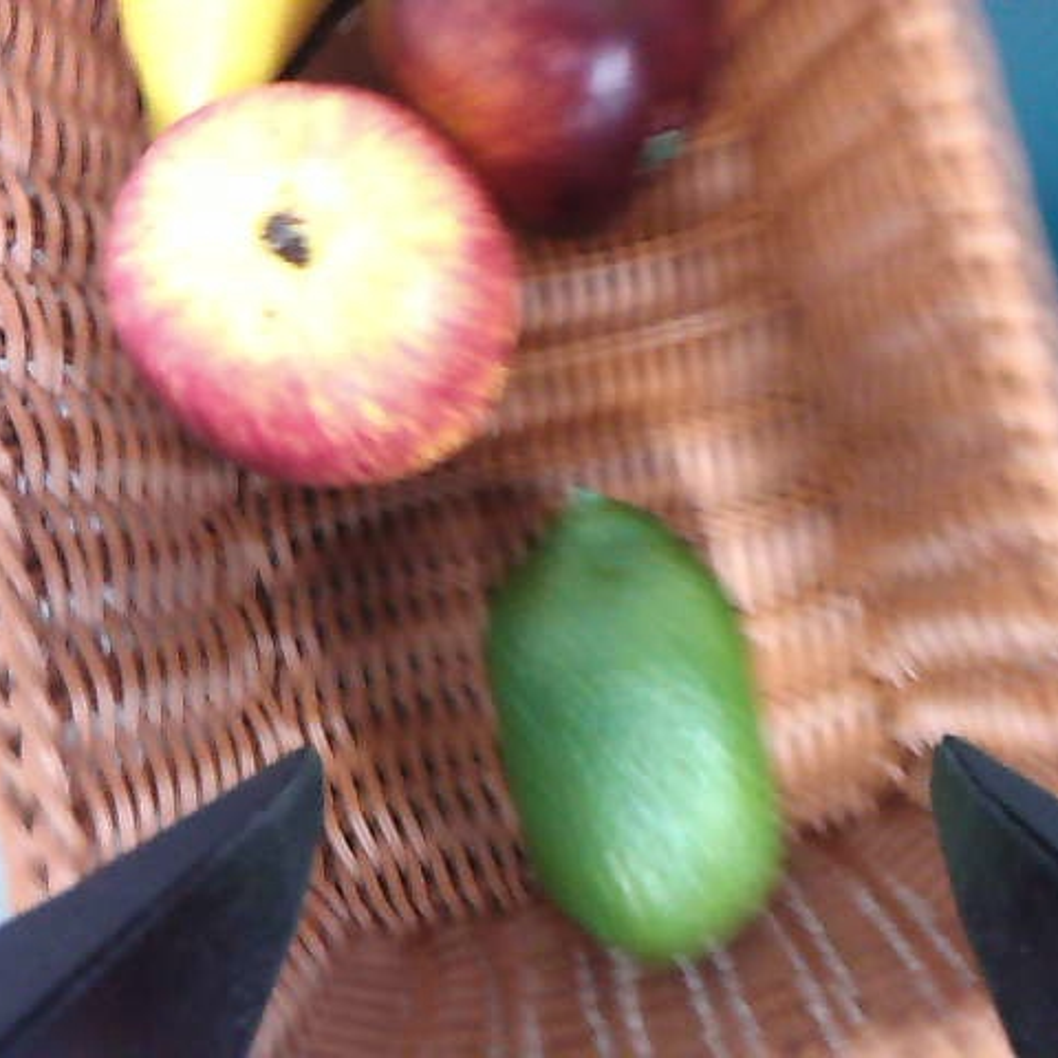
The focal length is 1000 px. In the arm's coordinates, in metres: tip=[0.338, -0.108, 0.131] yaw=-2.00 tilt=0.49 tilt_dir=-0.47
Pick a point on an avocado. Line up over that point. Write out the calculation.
Avocado: pixel (633, 761)
Going straight down, the gripper lands at: (632, 742)
Gap right in the picture ≈ 0.000 m
Gap up in the picture ≈ -0.003 m
Picture right, in the arm's axes = (cos(yaw), sin(yaw)) = (cos(-2.00), sin(-2.00)) = (-0.416, -0.909)
Picture up, in the arm's axes = (-sin(yaw), cos(yaw)) = (0.909, -0.416)
Move = gap right × picture right + gap up × picture up = 0.000 × (-0.416, -0.909) + (-0.003) × (0.909, -0.416) = (-0.003, 0.001) m
Target = tip + move = (0.338, -0.108) + (-0.003, 0.001) = (0.335, -0.107) m
Distance to move = √((-0.003)² + 0.001²) = 0.003 m
Lined up before moving (within 0.02 m)? 0.003 < 0.02, so yes
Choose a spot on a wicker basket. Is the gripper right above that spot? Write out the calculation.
Wicker basket: pixel (946, 549)
Going straight down, the gripper lands at: (632, 742)
Gap right in the picture ≈ 0.065 m
Gap up in the picture ≈ 0.036 m
Picture right, in the arm's axes = (cos(yaw), sin(yaw)) = (cos(-2.00), sin(-2.00)) = (-0.416, -0.909)
Picture up, in the arm's axes = (-sin(yaw), cos(yaw)) = (0.909, -0.416)
Move = gap right × picture right + gap up × picture up = 0.065 × (-0.416, -0.909) + 0.036 × (0.909, -0.416) = (0.006, -0.074) m
Target = tip + move = (0.338, -0.108) + (0.006, -0.074) = (0.344, -0.182) m
Distance to move = √(0.006² + (-0.074)²) = 0.074 m
Lined up (within 0.02 m)? 0.074 ≥ 0.02, so no
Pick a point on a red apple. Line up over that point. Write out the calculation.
Red apple: pixel (309, 283)
Going straight down, the gripper lands at: (632, 742)
Gap right in the picture ≈ -0.051 m
Gap up in the picture ≈ 0.073 m
Picture right, in the arm's axes = (cos(yaw), sin(yaw)) = (cos(-2.00), sin(-2.00)) = (-0.416, -0.909)
Picture up, in the arm's axes = (-sin(yaw), cos(yaw)) = (0.909, -0.416)
Move = gap right × picture right + gap up × picture up = -0.051 × (-0.416, -0.909) + 0.073 × (0.909, -0.416) = (0.088, 0.016) m
Target = tip + move = (0.338, -0.108) + (0.088, 0.016) = (0.426, -0.092) m
Distance to move = √(0.088² + 0.016²) = 0.089 m
Lined up before moving (within 0.02 m)? 0.089 ≥ 0.02, so no
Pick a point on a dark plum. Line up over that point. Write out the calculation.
Dark plum: pixel (549, 87)
Going straight down, the gripper lands at: (632, 742)
Gap right in the picture ≈ -0.013 m
Gap up in the picture ≈ 0.116 m
Picture right, in the arm's axes = (cos(yaw), sin(yaw)) = (cos(-2.00), sin(-2.00)) = (-0.416, -0.909)
Picture up, in the arm's axes = (-sin(yaw), cos(yaw)) = (0.909, -0.416)
Move = gap right × picture right + gap up × picture up = -0.013 × (-0.416, -0.909) + 0.116 × (0.909, -0.416) = (0.111, -0.036) m
Target = tip + move = (0.338, -0.108) + (0.111, -0.036) = (0.449, -0.144) m
Distance to move = √(0.111² + (-0.036)²) = 0.117 m
Lined up before moving (within 0.02 m)? 0.117 ≥ 0.02, so no
